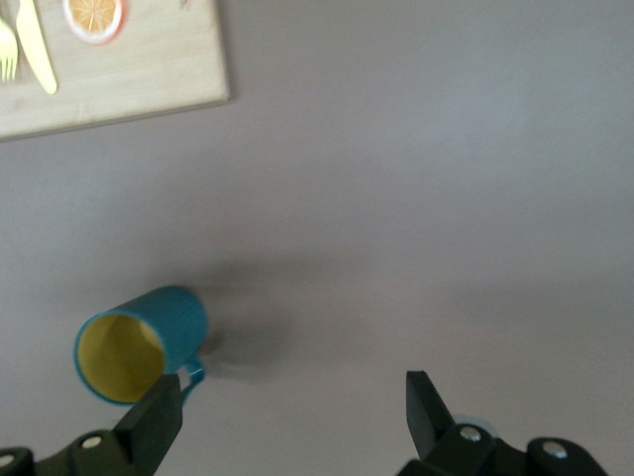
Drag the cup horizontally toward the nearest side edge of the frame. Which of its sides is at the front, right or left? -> Left
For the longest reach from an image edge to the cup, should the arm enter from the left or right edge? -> Right
